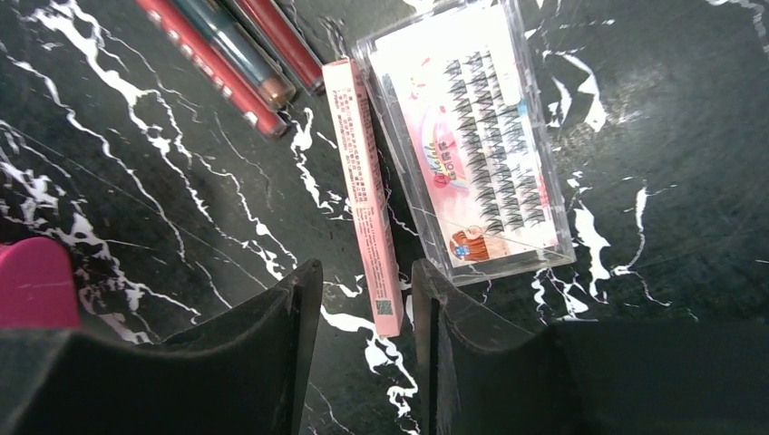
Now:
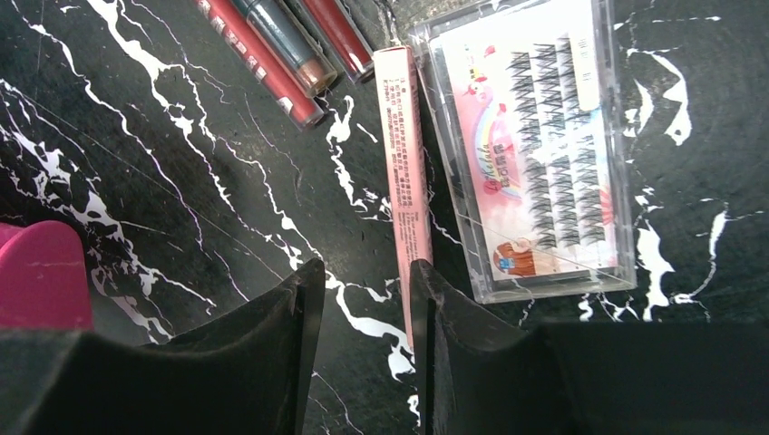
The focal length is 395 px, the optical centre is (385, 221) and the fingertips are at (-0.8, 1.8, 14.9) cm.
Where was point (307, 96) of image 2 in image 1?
[270, 110]
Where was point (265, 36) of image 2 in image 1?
[228, 59]
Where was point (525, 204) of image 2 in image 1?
[472, 194]
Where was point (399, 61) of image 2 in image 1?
[344, 73]
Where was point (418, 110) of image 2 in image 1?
[368, 116]
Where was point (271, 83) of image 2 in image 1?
[237, 101]
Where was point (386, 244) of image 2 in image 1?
[352, 241]
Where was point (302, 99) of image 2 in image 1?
[265, 113]
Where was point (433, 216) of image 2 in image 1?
[393, 212]
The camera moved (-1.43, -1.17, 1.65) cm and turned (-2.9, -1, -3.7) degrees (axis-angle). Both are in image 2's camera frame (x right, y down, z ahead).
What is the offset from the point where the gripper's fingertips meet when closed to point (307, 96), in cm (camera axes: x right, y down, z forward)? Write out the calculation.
Same point in image 1: (270, 110)
Lens distortion: small, but the point shifts too little to triangulate reliably
Depth by eye ≈ 16.0 cm
Right of the camera = (x − centre x) × depth / focal length = (307 − 385) × 16.0 / 395 = -3.2 cm
Down from the camera = (y − centre y) × depth / focal length = (96 − 221) × 16.0 / 395 = -5.1 cm
From the fingertips = (right, down, depth) − fingertips = (-3.2, -5.1, 16.0) − (-0.8, 1.8, 14.9) = (-2.4, -6.9, 1.1) cm
Is that point where the fingertips would close? no
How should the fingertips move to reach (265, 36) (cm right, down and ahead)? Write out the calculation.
Same point in image 1: (228, 59)
Lens distortion: small
Without the rotation = (228, 59) rotated by (2.9, 1, 3.7) degrees = (244, 26)
Shift in x = 244 − 265 = -21 px
Pixels from centre = 244 − 385 = -141 px
Depth = (focal length × move right − pixels from centre × move ahead) / shift = (395 × (-1.43) − (-141) × 1.65) / (-21) = (-564.85 − (-232.65)) / (-21) = -332.2 / (-21) = 15.8 cm
Right of the camera = (x − centre x) × depth / focal length = (265 − 385) × 15.8 / 395 = -4.8 cm
Down from the camera = (y − centre y) × depth / focal length = (36 − 221) × 15.8 / 395 = -7.4 cm
From the fingertips = (right, down, depth) − fingertips = (-4.8, -7.4, 15.8) − (-0.8, 1.8, 14.9) = (-4.0, -9.2, 0.9) cm
Is that point where the fingertips would close? no
